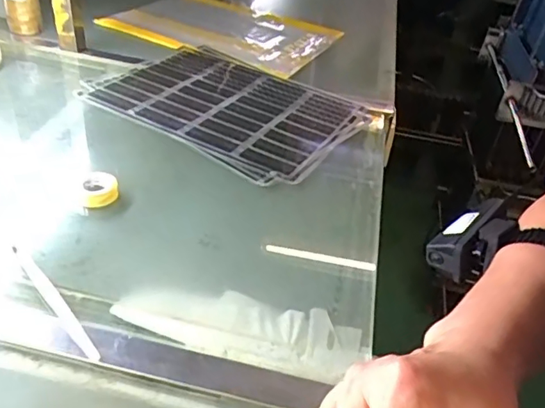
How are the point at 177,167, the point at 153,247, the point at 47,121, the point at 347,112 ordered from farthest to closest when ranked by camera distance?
the point at 347,112 > the point at 47,121 > the point at 177,167 > the point at 153,247

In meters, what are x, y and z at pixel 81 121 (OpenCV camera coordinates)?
(-0.242, -0.105, 0.646)

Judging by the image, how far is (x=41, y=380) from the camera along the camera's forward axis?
1.186 feet

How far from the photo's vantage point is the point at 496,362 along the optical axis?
233 millimetres

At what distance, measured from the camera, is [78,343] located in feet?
1.24

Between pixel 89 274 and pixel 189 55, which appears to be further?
pixel 189 55

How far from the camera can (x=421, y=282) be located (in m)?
1.54

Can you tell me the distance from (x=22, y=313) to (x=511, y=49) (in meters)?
1.29

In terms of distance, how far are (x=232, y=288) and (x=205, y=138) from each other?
251 mm

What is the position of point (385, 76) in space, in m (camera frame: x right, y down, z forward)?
(0.190, -0.216, 0.861)

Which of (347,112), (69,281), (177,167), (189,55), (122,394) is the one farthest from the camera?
(189,55)

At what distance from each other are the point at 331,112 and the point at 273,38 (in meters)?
0.32

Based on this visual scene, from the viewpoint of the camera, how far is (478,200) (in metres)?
1.20

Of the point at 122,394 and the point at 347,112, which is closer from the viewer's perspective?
the point at 122,394

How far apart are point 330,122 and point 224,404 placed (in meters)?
0.45

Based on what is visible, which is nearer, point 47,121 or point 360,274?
point 360,274

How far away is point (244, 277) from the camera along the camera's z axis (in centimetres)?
47.0

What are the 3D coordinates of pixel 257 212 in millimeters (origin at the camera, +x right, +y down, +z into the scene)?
(-16, 9, 539)

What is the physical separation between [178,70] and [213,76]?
0.187ft

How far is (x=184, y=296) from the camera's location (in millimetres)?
442

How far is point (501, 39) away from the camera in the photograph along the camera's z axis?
1.33 meters

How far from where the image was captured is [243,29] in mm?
1009

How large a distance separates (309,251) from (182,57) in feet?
1.58
